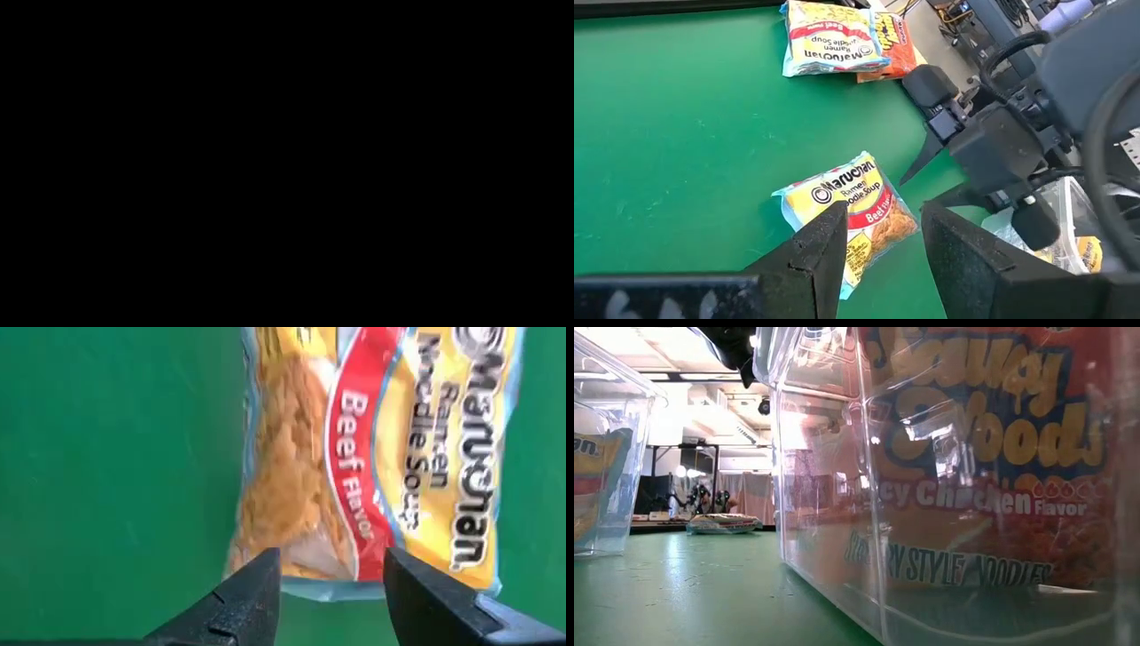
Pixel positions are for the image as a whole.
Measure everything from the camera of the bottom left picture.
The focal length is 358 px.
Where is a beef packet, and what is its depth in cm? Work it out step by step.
Location: (384, 453)
Opposite edges: (249, 447), (502, 459)
Span in the image = sqrt((502 - 249)^2 + (459 - 447)^2) = 253 px
Physical span: about 9.3 cm
Depth = focal length * physical span / span in the image = 358 * 9.3 / 253 = 13.2 cm
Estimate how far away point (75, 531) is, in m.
0.180
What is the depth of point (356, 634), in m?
0.176
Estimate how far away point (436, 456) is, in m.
0.126
